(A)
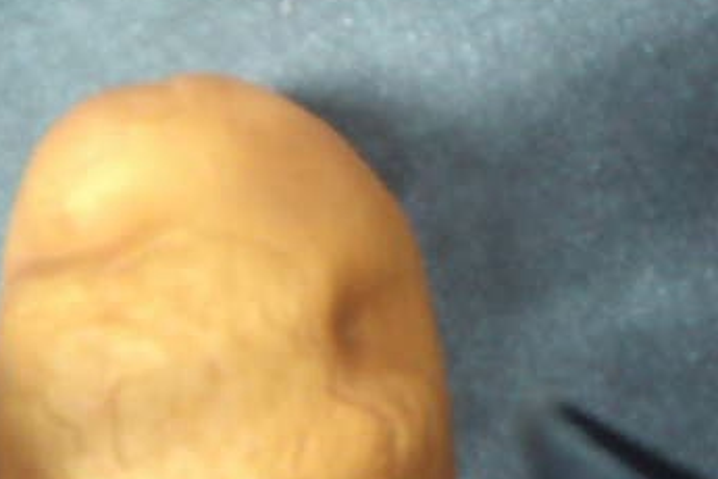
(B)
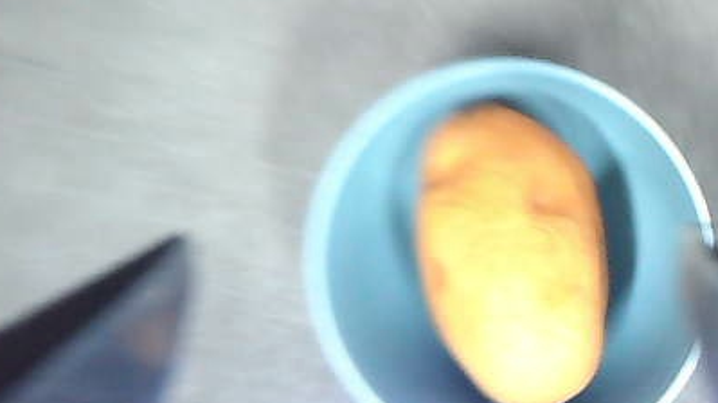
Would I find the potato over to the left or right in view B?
Right

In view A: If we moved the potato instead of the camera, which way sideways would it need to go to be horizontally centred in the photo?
Right

